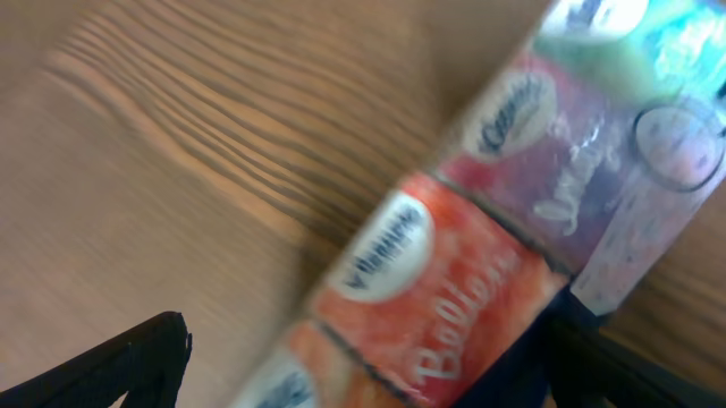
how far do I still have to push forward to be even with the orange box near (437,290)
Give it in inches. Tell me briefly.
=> Around 0.5 in forward.
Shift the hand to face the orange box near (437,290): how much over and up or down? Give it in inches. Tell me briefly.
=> 0.8 in right and 0.2 in up in the tool frame.
